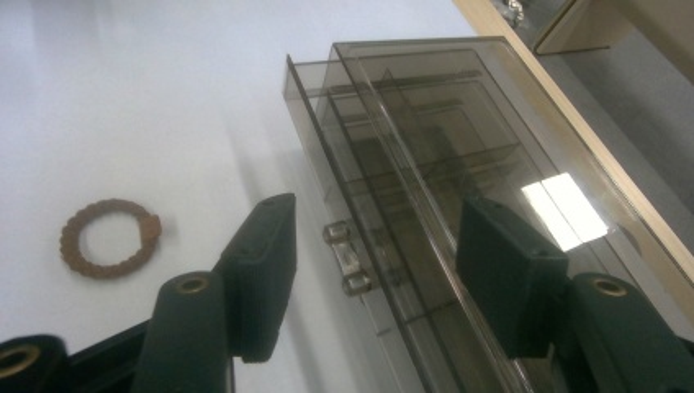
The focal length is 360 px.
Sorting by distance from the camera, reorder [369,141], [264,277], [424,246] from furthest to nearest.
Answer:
1. [369,141]
2. [424,246]
3. [264,277]

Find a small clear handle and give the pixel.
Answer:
(347, 259)

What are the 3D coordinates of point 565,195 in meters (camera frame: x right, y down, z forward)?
(0.129, -0.001, 0.208)

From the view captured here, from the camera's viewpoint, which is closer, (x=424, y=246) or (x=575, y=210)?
(x=424, y=246)

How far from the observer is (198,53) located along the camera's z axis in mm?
315

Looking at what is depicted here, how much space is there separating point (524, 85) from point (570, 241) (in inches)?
4.12

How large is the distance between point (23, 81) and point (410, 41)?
0.282 m

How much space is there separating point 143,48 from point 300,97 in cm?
19.7

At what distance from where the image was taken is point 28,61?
0.889 feet

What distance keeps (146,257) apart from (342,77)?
163mm

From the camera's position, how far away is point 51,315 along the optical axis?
198mm

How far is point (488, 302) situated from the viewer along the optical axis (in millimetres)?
82

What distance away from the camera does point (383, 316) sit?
0.161m

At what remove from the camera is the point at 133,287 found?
214 mm

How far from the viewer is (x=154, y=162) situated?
256mm

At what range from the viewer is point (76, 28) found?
295 mm

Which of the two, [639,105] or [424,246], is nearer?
[424,246]

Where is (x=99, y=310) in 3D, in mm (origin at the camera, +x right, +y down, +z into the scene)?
(-143, 66, 204)
